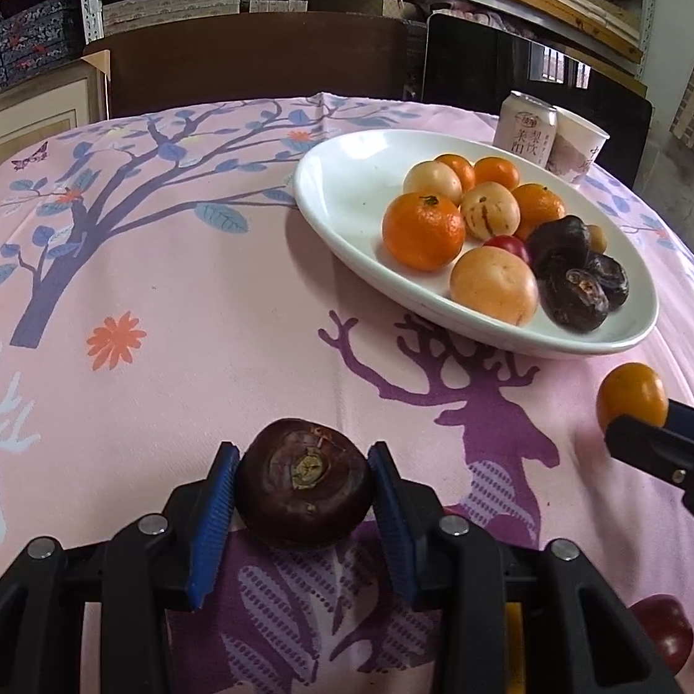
When handing tools across in bottom-to-top image order, which of the small red tomato at 509,240 or the dark brown fruit at 302,478 passes over first? -> the dark brown fruit
Subtracting the camera distance of the small fruit at 626,385 from that of the small red tomato at 509,240, is the result positive or negative? -> positive
In a re-render with exponential distance fog, which would show stronger contrast, the small fruit at 626,385 or the small red tomato at 509,240? -> the small fruit
Which side of the dark brown fruit at 302,478, left or right in the image, would need padding to protect it from a sideways knock against the small fruit at 626,385? -> right
With x increasing toward the image's left edge, which of the small red tomato at 509,240 or the dark brown fruit at 302,478 has the smaller x? -> the small red tomato
Suppose a pointer is wrongly resting on the small red tomato at 509,240 instead of the small fruit at 626,385. To fix it, should it slide right or left in the picture? -> right
